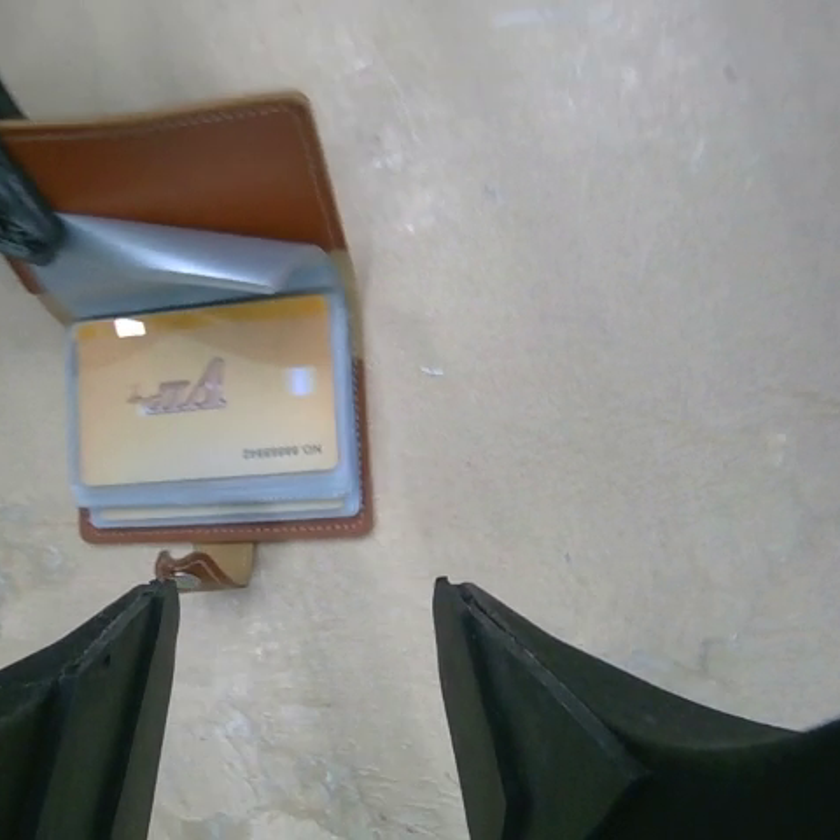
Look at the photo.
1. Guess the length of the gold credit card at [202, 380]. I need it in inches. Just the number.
3.4
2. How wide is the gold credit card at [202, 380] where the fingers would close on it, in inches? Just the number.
2.1
